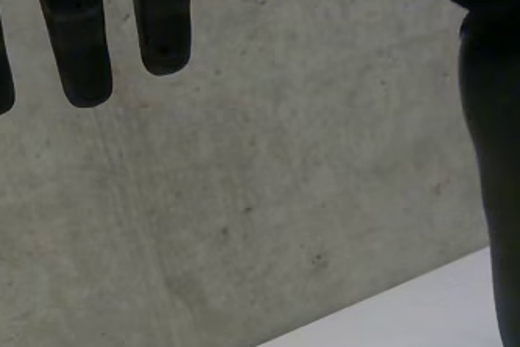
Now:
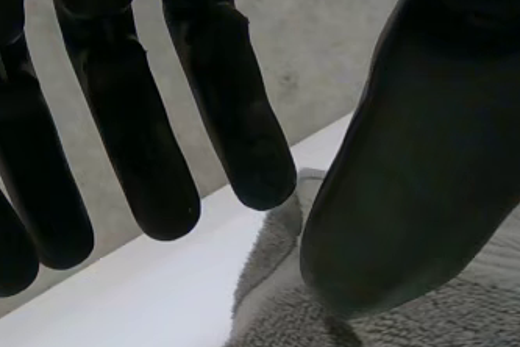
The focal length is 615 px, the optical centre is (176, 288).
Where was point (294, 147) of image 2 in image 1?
[316, 323]
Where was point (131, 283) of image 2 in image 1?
out of view
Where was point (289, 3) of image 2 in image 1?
[333, 188]
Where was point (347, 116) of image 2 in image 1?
[370, 299]
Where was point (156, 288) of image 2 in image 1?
out of view
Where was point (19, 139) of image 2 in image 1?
moved
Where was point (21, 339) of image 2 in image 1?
out of view
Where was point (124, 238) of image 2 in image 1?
out of view
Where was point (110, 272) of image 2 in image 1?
out of view
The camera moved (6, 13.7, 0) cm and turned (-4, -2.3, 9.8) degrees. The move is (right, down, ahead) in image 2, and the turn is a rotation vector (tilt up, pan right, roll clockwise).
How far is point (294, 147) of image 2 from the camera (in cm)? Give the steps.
In image 1: (316, 323)
Lens distortion: small
Without the rotation = (316, 323) rotated by (4, 2.3, -9.8) degrees = (342, 254)
Disparity in y = 254 − 147 = 107 px
Pixels from centre = 254 − 288 = -34 px
Depth = (focal length × move down − pixels from centre × move ahead) / disparity = (615 × 13.7 − (-34) × 0) / 107 = (8425.5 − 0) / 107 = 8425.5 / 107 = 78.7 cm
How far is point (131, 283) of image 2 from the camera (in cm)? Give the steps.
In image 1: out of view, so can't triangulate
Estimated depth ≈ 61.0 cm
